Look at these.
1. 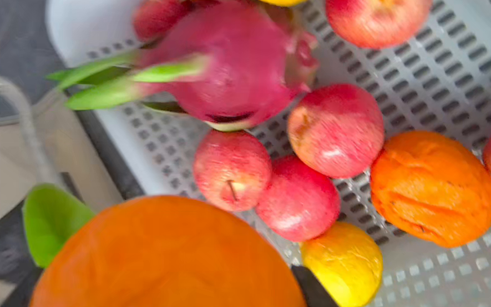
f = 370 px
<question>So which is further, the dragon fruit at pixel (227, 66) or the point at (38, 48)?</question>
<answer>the point at (38, 48)</answer>
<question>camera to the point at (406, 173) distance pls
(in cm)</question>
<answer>about 26.5 centimetres</answer>
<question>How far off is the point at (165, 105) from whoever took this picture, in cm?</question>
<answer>about 29.7 centimetres</answer>
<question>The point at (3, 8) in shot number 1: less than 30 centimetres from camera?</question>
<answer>no</answer>
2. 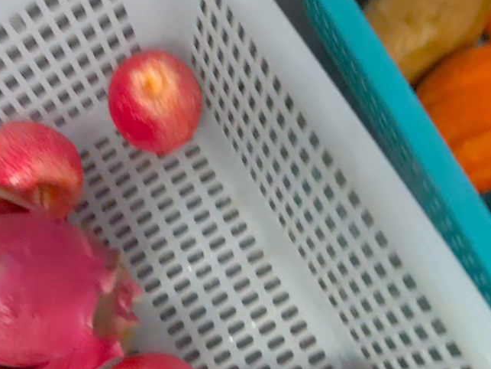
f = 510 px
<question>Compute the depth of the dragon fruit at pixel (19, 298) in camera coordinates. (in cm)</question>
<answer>about 21.6 centimetres</answer>
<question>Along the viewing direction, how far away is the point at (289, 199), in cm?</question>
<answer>about 29.0 centimetres</answer>
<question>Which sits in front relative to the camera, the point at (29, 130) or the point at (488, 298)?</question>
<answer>the point at (488, 298)</answer>
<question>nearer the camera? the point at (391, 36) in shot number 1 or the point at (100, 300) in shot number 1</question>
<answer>the point at (100, 300) in shot number 1</answer>
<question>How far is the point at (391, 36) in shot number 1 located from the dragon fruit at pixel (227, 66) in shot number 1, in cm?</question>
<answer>about 10.0 centimetres</answer>
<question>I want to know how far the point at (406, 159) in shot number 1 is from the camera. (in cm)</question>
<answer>about 26.5 centimetres</answer>
